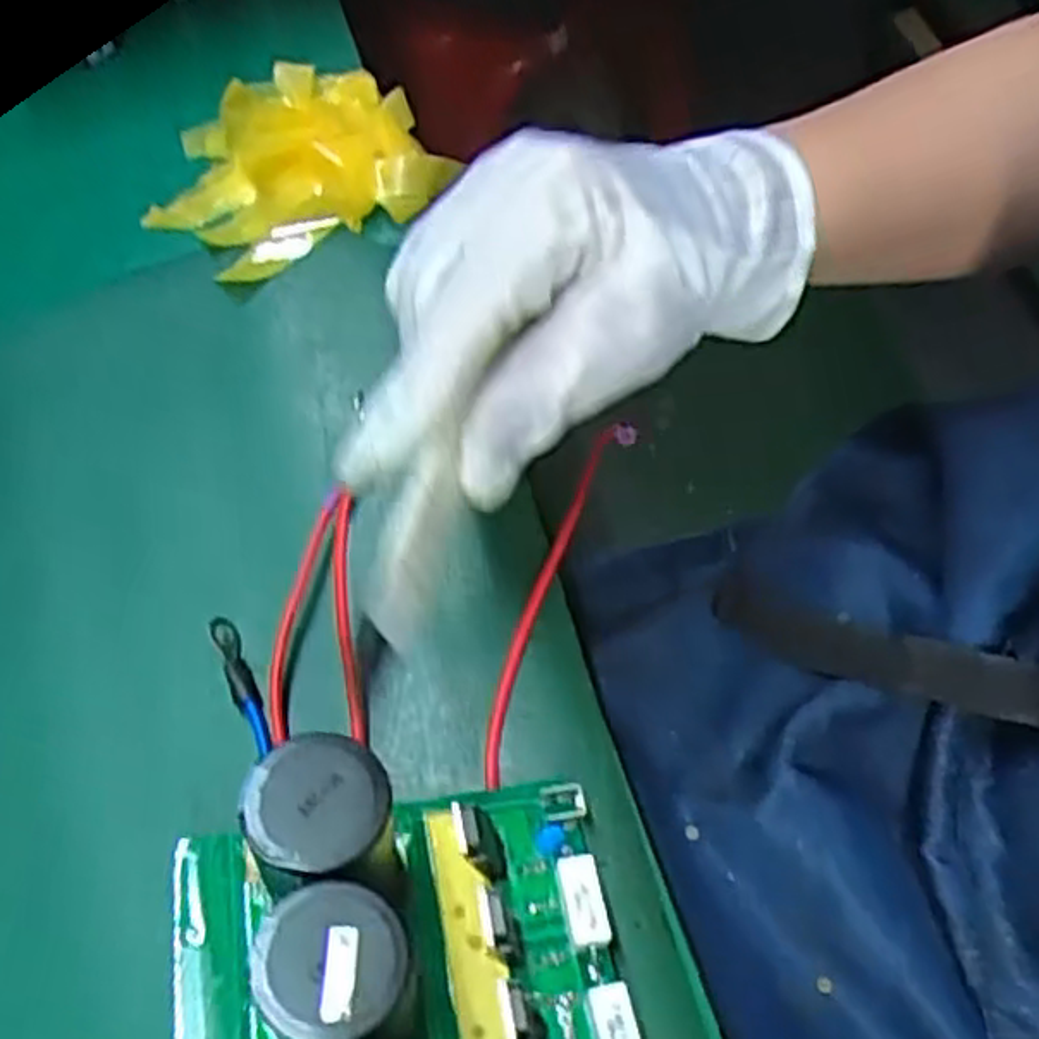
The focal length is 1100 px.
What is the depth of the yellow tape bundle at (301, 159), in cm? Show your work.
Opposite edges: (142, 222), (413, 114)
Real size ~ 10.8 cm
Apparent size = sqrt((413 - 142)**2 + (222 - 114)**2) = 292 px
Depth = focal length * real size / apparent size = 1100 * 10.8 / 292 = 40.7 cm
